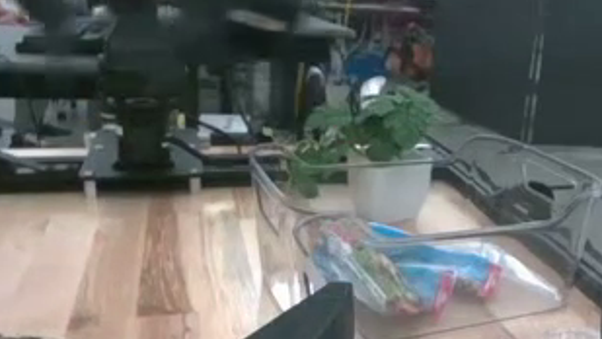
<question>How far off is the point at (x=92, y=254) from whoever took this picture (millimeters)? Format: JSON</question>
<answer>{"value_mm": 589}</answer>
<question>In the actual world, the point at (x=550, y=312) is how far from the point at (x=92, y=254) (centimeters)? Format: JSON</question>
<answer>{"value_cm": 39.5}</answer>
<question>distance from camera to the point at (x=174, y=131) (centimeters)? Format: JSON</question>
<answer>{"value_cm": 78.9}</answer>
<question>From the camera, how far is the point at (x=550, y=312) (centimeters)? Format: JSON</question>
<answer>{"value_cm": 47.9}</answer>
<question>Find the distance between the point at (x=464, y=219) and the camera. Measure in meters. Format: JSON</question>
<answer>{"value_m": 0.674}</answer>
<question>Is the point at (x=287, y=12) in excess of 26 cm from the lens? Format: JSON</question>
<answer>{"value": true}</answer>
